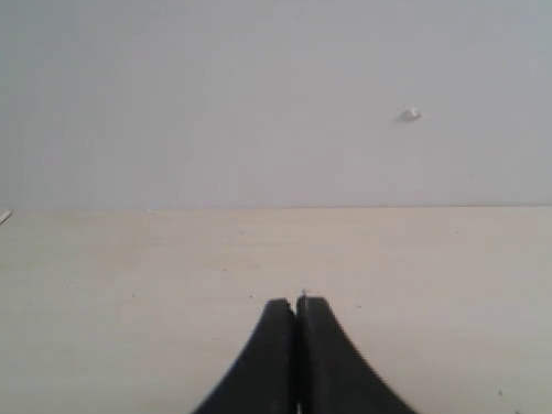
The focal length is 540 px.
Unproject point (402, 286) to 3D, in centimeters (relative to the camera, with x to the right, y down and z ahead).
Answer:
(12.5, 7.9, 53.6)

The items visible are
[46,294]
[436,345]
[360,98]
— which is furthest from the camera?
[360,98]

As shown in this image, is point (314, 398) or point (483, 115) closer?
point (314, 398)

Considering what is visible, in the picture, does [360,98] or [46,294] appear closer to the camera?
[46,294]

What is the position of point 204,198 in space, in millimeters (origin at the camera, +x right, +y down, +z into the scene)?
(-94, -11, 711)

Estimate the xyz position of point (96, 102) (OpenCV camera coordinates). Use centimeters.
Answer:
(-21.4, -12.4, 65.2)

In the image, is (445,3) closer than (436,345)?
No

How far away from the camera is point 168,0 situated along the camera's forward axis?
594mm

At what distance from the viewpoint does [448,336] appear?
46.4 centimetres

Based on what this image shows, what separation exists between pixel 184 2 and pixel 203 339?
362 mm

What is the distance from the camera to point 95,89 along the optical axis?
2.116 ft

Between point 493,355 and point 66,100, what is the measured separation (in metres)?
0.534

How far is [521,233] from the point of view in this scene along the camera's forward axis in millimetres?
628

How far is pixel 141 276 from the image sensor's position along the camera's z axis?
1.865 ft

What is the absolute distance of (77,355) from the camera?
0.459m

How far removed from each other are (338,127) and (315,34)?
0.374ft

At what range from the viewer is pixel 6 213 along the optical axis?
2.373 ft

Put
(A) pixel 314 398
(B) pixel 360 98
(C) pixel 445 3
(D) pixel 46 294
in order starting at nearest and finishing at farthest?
(A) pixel 314 398, (D) pixel 46 294, (C) pixel 445 3, (B) pixel 360 98

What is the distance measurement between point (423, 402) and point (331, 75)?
0.377 metres

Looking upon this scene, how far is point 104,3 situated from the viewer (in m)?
0.598

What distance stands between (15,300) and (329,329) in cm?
51.4

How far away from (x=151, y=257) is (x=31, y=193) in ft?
0.723

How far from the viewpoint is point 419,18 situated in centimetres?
59.4
